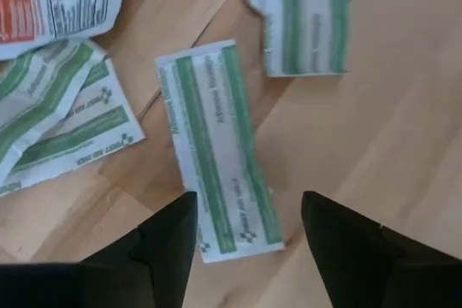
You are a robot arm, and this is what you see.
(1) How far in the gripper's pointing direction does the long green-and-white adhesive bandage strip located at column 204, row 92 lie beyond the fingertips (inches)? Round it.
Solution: 1 inch
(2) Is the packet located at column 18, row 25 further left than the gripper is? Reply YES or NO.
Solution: YES
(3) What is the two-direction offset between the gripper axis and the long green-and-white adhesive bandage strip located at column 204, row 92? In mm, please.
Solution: Left by 21 millimeters and up by 38 millimeters
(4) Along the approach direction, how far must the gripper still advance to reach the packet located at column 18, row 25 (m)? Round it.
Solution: 0.03 meters
